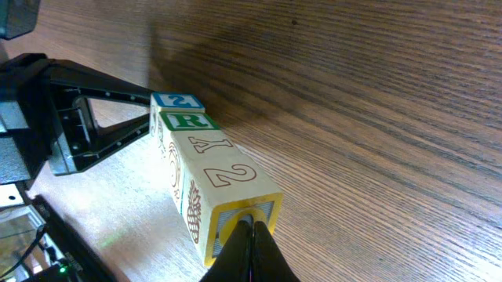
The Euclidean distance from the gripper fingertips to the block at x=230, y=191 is 1.8 cm.
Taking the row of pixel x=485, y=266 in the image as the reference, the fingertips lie above it.
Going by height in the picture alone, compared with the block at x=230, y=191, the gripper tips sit lower.
